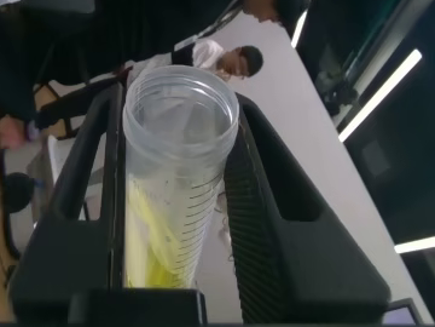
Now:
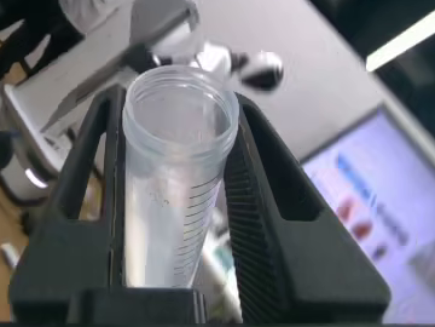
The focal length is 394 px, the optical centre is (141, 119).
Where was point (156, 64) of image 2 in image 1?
hidden
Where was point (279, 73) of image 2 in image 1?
hidden
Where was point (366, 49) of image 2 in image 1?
[398, 231]
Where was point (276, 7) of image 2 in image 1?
[321, 158]
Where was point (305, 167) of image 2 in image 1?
out of view
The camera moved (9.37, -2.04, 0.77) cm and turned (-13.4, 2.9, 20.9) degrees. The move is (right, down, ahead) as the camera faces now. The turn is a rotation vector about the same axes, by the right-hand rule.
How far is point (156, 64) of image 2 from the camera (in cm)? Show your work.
Same point in image 1: hidden, so can't triangulate
Depth ≈ 189.6 cm
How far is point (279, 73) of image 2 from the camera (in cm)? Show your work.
Same point in image 1: hidden, so can't triangulate
Depth ≈ 187.0 cm
